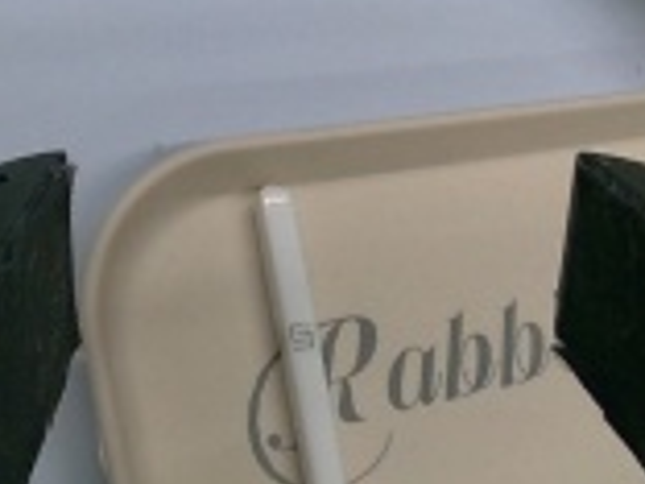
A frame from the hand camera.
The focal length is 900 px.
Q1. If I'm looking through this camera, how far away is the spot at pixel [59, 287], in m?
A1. 0.096 m

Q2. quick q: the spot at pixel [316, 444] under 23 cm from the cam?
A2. Yes

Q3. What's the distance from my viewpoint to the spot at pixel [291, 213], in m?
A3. 0.184 m

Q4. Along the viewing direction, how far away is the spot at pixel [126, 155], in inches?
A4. 7.1 in

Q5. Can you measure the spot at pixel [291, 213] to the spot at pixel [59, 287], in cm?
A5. 9.2 cm

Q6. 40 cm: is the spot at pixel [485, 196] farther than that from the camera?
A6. No

